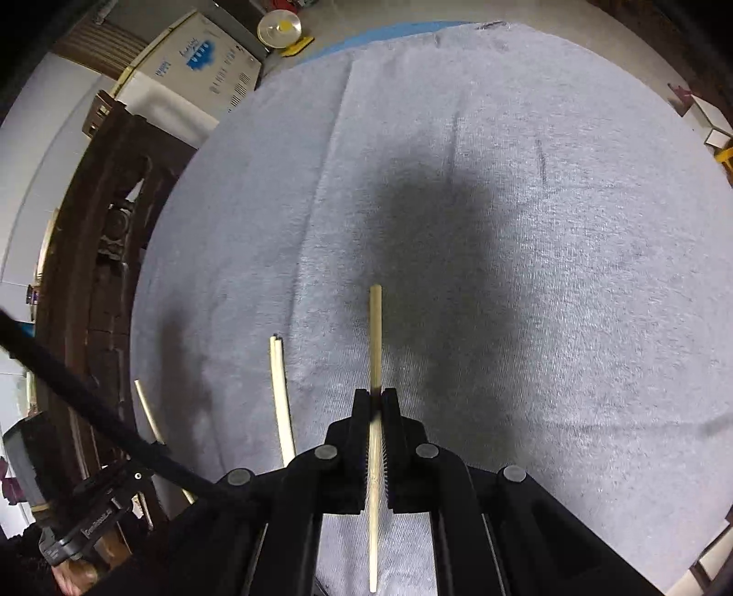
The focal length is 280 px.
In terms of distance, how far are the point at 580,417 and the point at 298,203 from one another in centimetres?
25.2

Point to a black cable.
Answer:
[92,413]

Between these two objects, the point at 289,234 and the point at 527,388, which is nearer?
the point at 527,388

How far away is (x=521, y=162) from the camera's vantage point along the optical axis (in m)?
0.148

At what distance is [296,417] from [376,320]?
11.2 cm

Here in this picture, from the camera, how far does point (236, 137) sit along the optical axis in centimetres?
27.7

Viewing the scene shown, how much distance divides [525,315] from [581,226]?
0.230 feet

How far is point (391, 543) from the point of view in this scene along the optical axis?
0.507 feet

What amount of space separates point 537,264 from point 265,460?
0.242m

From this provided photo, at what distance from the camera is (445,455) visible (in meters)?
0.075

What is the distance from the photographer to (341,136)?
0.678 ft

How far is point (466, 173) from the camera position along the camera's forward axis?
0.163m

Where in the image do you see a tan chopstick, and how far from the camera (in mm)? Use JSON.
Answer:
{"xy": [376, 339], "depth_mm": 125}

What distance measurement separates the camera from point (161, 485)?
0.934 feet

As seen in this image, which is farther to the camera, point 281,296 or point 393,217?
point 281,296

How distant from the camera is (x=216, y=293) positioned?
24.3 centimetres

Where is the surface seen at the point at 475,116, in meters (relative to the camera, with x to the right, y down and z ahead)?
(0.079, -0.158, 0.162)

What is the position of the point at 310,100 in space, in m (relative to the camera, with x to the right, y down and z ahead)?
(-0.066, -0.243, 0.232)

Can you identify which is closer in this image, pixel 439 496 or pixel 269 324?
pixel 439 496
